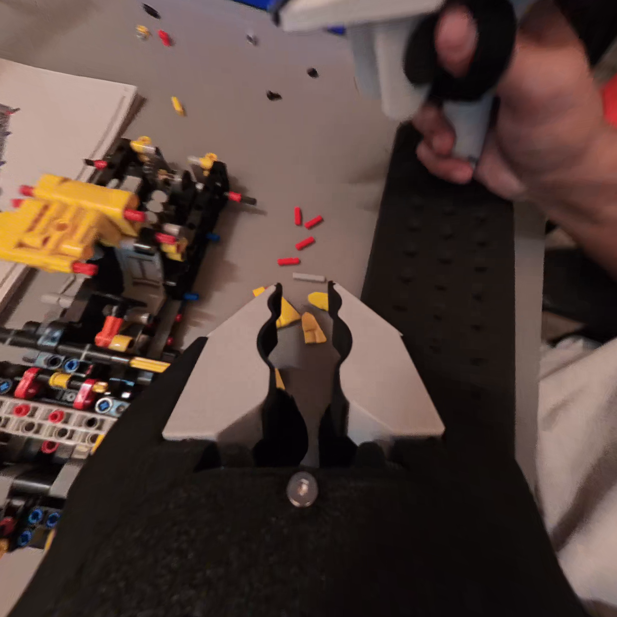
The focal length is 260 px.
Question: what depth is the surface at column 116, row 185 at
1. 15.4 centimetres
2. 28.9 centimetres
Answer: 1

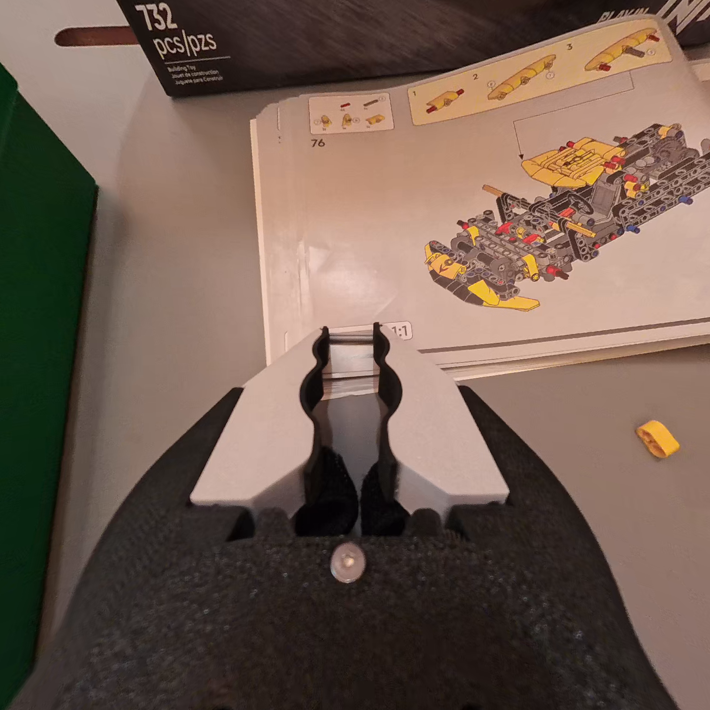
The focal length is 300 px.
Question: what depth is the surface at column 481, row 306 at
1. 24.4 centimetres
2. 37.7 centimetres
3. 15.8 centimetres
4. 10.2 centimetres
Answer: 3

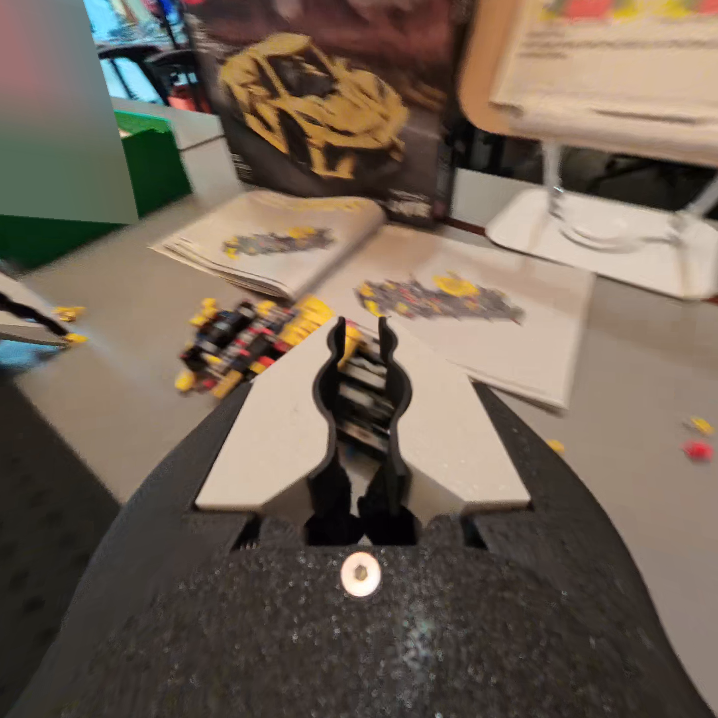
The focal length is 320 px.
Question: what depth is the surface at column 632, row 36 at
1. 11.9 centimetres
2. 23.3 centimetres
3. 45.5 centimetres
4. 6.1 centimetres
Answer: 2

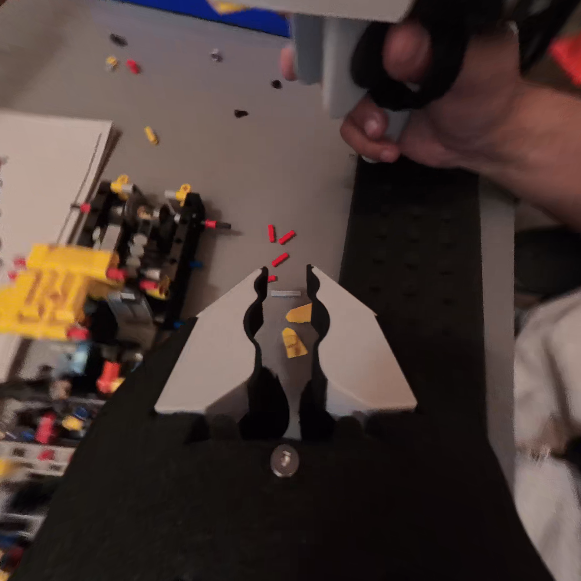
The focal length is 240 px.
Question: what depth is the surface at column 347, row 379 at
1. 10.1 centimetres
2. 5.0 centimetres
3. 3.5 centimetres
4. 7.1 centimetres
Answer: 4

